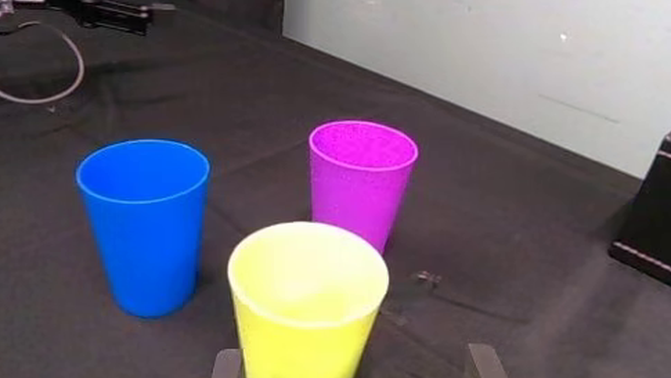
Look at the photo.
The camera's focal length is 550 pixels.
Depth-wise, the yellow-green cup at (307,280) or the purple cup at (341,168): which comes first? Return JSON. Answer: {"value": "yellow-green cup"}
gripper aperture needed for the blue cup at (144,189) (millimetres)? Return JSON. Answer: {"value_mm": 54}
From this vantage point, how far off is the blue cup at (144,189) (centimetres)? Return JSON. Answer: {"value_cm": 30.8}
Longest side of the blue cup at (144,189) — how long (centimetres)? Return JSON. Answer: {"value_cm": 9.2}
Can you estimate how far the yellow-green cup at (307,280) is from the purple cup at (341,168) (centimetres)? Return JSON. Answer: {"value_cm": 7.2}
